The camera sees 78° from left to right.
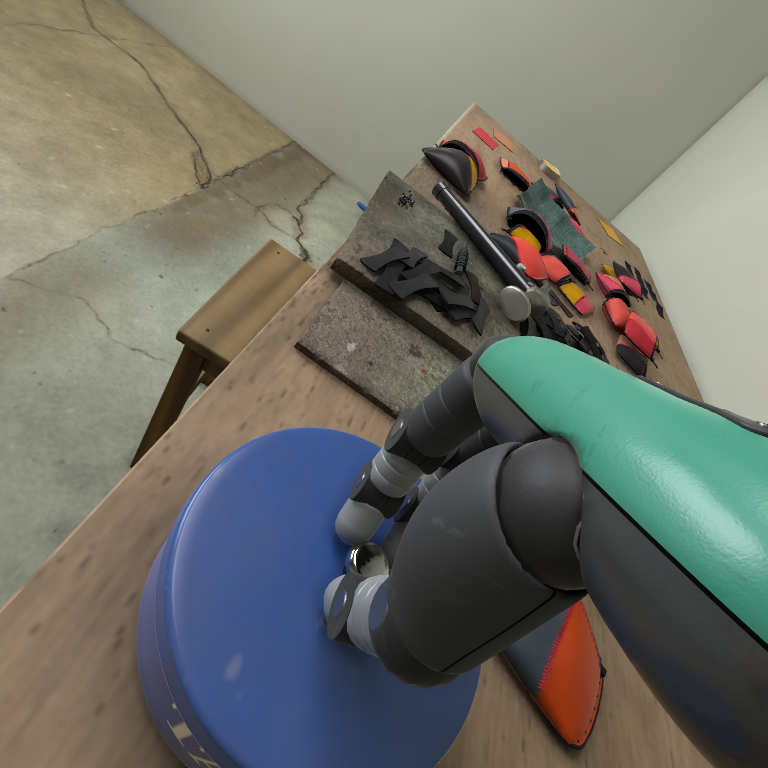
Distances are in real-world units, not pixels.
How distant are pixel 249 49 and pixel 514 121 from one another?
1163 mm

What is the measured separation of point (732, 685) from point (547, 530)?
3.3cm

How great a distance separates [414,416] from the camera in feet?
0.616

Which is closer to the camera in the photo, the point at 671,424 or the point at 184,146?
the point at 671,424

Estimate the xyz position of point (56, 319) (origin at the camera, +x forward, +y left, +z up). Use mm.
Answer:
(1020, 707, 139)

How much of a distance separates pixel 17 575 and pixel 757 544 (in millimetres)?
958

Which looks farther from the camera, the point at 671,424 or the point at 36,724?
the point at 36,724

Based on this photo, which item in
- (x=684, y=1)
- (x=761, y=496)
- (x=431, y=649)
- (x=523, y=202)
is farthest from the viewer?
(x=684, y=1)

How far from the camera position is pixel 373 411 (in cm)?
38.4

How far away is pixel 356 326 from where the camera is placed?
1.394 ft

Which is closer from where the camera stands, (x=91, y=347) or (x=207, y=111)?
(x=91, y=347)

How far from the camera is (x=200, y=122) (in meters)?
1.819

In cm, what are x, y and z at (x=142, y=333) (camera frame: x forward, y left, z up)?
(112.0, 57.3, 12.0)

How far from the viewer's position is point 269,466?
22.6cm

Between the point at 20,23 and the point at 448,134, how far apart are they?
1569mm

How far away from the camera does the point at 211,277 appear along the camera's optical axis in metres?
1.358

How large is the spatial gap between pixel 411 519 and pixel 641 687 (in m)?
0.378

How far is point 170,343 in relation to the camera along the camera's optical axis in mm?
1147

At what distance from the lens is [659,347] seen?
38.74 inches

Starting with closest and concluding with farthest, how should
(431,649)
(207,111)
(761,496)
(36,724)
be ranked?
(761,496) < (431,649) < (36,724) < (207,111)

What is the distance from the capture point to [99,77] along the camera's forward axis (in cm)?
162.4

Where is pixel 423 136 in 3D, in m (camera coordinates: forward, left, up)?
(2.030, -0.170, 1.064)

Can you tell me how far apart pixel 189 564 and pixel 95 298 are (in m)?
1.133
